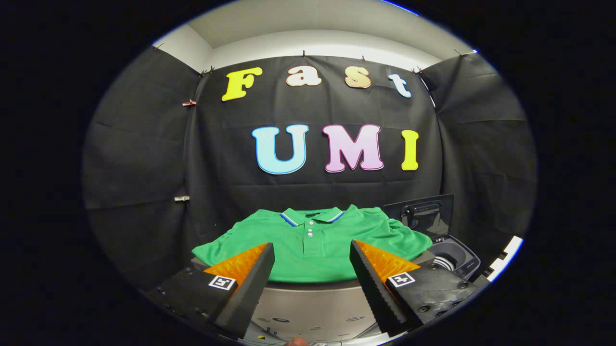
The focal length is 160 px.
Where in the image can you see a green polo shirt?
(313, 242)

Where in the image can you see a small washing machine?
[455, 259]

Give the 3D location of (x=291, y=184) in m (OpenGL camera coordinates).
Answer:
(-0.111, -0.031, -0.878)

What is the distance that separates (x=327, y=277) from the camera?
169mm

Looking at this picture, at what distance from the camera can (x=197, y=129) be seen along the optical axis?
0.79 meters

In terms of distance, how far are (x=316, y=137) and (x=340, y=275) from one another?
0.81 meters

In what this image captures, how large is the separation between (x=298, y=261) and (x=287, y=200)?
68.6 centimetres

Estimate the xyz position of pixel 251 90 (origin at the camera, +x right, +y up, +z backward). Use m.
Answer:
(-0.379, 0.654, -0.804)

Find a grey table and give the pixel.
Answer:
[308, 300]

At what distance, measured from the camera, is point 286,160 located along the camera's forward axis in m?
0.86

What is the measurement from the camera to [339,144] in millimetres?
881

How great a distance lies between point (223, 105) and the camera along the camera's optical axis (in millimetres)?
795

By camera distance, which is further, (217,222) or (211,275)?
(217,222)

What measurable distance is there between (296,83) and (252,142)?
1.687 feet

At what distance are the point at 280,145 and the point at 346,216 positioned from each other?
631mm

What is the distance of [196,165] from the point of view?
0.80m

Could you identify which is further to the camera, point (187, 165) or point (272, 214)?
point (187, 165)

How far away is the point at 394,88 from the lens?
2.817 ft

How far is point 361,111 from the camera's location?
0.87m

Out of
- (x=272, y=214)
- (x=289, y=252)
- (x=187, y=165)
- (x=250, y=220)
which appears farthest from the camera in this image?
(x=187, y=165)
